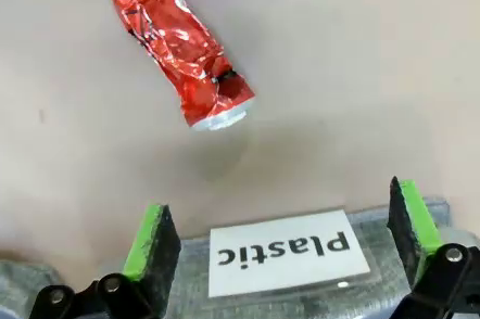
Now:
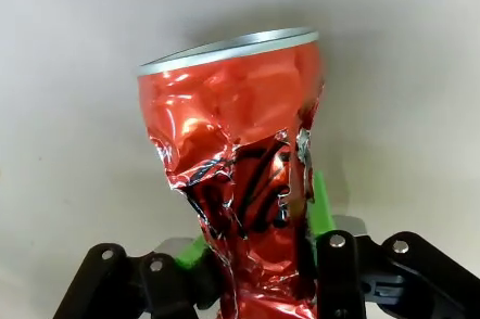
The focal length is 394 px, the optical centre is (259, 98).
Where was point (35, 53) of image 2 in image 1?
[59, 29]
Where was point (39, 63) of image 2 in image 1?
[63, 33]
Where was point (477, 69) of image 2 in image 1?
out of view
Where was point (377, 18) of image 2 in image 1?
out of view
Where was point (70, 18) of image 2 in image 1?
[75, 4]
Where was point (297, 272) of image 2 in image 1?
[208, 45]
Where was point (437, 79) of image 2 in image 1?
out of view
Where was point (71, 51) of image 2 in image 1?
[79, 20]
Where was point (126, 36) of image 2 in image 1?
[106, 1]
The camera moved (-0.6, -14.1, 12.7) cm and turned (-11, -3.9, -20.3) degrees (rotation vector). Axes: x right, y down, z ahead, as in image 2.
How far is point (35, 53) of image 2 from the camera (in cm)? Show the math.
In image 1: (59, 29)
Lens distortion: too large to triangulate
Depth by eye ≈ 15.5 cm
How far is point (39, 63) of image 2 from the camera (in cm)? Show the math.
In image 1: (63, 33)
Lens distortion: too large to triangulate
Depth by eye ≈ 15.6 cm
